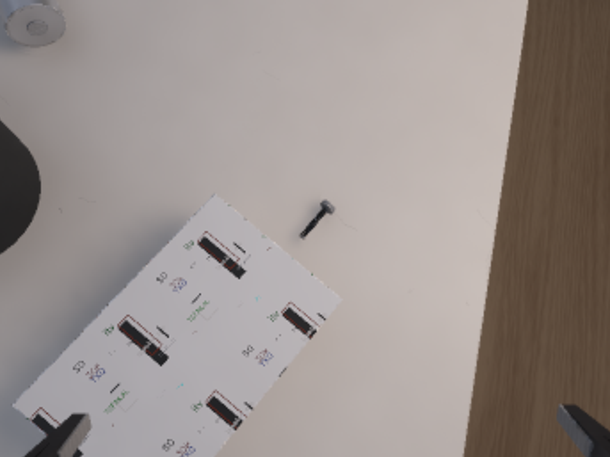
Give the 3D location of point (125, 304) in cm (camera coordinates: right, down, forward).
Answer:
(-8.7, 3.8, 23.8)

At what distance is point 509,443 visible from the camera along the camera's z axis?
0.917 metres

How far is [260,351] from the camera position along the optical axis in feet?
0.780

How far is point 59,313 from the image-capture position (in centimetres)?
27.2

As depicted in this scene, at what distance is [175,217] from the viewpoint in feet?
0.969

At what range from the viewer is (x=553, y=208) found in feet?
3.528

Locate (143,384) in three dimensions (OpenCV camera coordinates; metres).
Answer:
(-0.076, 0.074, 0.227)

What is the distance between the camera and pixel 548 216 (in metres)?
1.069

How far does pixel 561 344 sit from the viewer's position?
987 millimetres

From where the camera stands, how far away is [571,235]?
1.061m

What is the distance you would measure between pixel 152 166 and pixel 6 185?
7.8 cm
